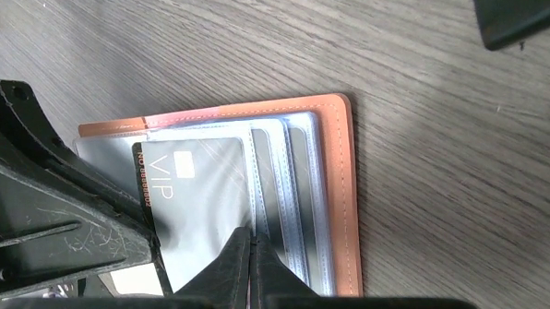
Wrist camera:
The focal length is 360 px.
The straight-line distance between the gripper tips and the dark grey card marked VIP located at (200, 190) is 3.1 cm.
